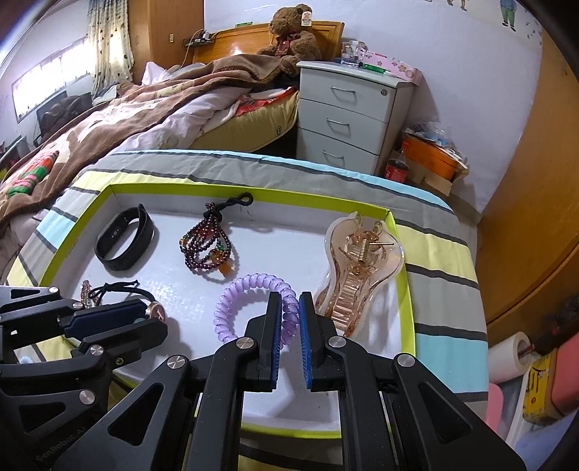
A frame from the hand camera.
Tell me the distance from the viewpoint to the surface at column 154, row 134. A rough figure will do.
465 millimetres.

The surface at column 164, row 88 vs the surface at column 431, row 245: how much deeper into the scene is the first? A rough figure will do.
640 millimetres.

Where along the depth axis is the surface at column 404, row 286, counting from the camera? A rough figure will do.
118 millimetres.

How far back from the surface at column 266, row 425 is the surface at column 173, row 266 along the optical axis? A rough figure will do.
64 millimetres.

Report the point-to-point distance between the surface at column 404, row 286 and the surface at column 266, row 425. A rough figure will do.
112 millimetres.

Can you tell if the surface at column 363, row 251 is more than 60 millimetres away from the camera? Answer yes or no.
Yes.

